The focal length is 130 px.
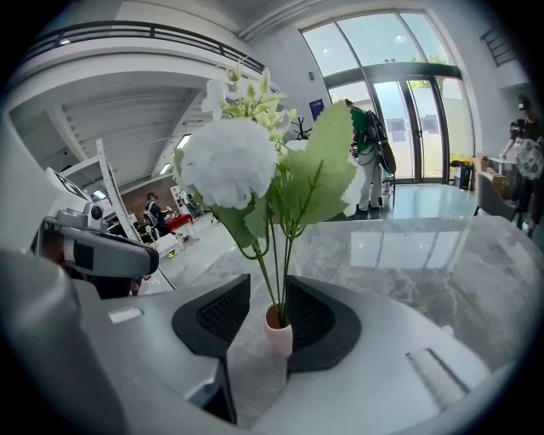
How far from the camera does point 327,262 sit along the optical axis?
29.9 centimetres

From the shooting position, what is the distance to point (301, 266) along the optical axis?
0.319 metres

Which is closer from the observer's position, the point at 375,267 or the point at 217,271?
the point at 375,267

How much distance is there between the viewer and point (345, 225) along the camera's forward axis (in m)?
0.414

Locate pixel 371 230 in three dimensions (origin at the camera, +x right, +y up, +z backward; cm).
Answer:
(31.9, -5.4, -34.4)

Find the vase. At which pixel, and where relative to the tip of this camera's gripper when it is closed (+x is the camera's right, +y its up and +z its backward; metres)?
[279, 330], offset (0.016, -0.059, 0.008)

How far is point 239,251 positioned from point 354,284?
0.383 m

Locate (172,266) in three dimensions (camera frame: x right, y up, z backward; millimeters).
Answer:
(-2056, -1119, -2243)

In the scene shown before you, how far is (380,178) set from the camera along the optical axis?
5.047 ft

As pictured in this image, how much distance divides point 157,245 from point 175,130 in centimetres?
239.0

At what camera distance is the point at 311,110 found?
2336 mm

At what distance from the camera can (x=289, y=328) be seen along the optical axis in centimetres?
9.9

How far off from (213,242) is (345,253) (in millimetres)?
3099

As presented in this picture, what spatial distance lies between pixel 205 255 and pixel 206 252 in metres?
0.109

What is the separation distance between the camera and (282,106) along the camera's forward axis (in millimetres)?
2579

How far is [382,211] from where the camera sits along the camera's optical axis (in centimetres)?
164.0

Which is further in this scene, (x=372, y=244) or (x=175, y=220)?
(x=175, y=220)

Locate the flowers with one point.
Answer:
(255, 161)

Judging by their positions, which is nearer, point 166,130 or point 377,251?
point 377,251
